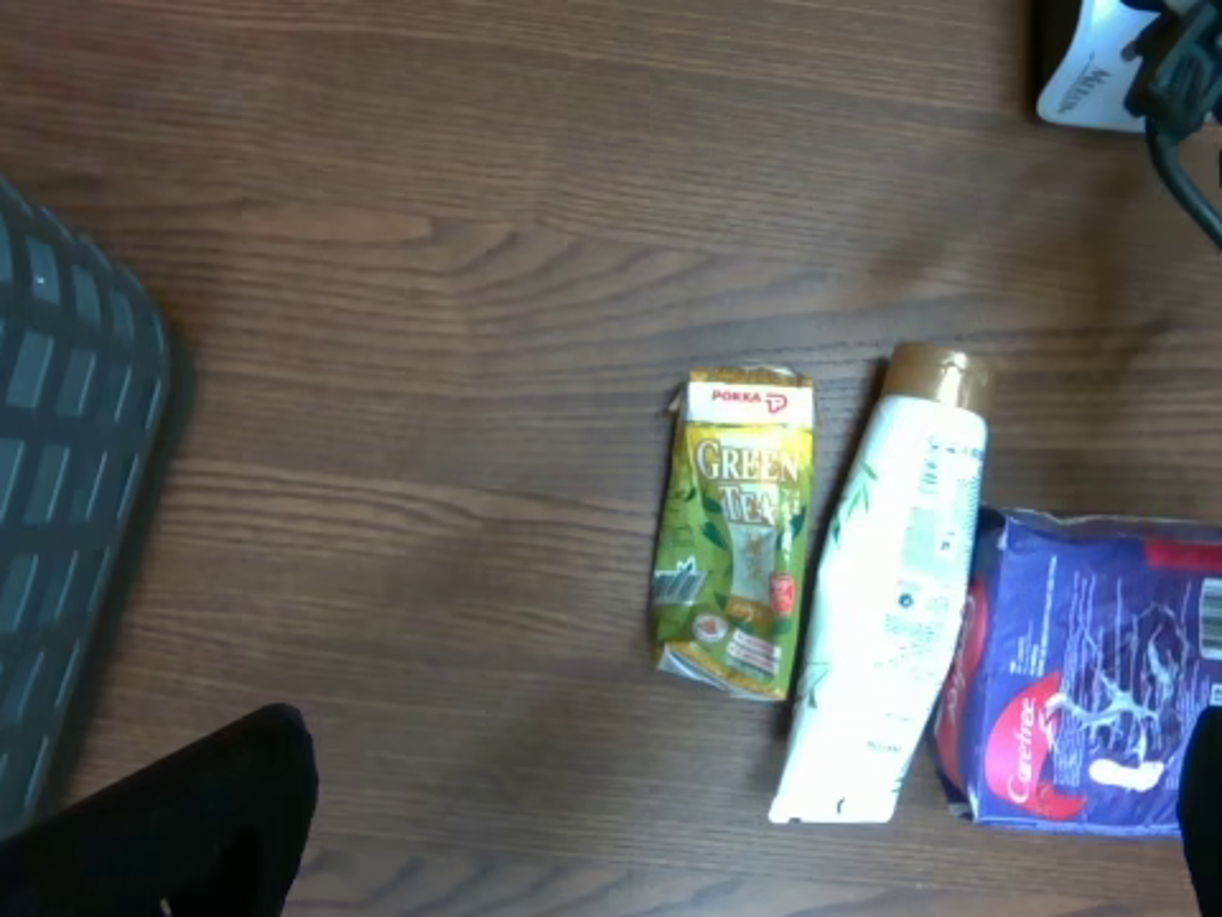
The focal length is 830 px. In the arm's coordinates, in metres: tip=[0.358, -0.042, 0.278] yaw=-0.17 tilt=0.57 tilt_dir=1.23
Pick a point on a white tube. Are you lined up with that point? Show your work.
White tube: pixel (892, 576)
Spot straight below the gripper: (663, 603)
Gap right in the image: about 0.097 m
Gap up in the image: about 0.012 m
Image right, in the arm's axes = (cos(yaw), sin(yaw)) = (cos(-0.17), sin(-0.17)) = (0.986, -0.169)
Image up, in the arm's axes = (-sin(yaw), cos(yaw)) = (0.169, 0.986)
Move = gap right * image right + gap up * image up = 0.097 * (0.986, -0.169) + 0.012 * (0.169, 0.986) = (0.098, -0.005) m
Goal = tip + move = (0.358, -0.042) + (0.098, -0.005) = (0.456, -0.047) m
Length of the move = sqrt(0.098^2 + (-0.005)^2) = 0.098 m
Lined up (within 0.02 m)? 0.098 >= 0.02, so no
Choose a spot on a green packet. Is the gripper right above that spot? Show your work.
Green packet: pixel (734, 536)
Spot straight below the gripper: (663, 603)
Gap right in the image: about 0.029 m
Gap up in the image: about 0.028 m
Image right, in the arm's axes = (cos(yaw), sin(yaw)) = (cos(-0.17), sin(-0.17)) = (0.986, -0.169)
Image up, in the arm's axes = (-sin(yaw), cos(yaw)) = (0.169, 0.986)
Move = gap right * image right + gap up * image up = 0.029 * (0.986, -0.169) + 0.028 * (0.169, 0.986) = (0.033, 0.023) m
Goal = tip + move = (0.358, -0.042) + (0.033, 0.023) = (0.391, -0.019) m
Length of the move = sqrt(0.033^2 + 0.023^2) = 0.040 m
Lined up (within 0.02 m)? 0.040 >= 0.02, so no
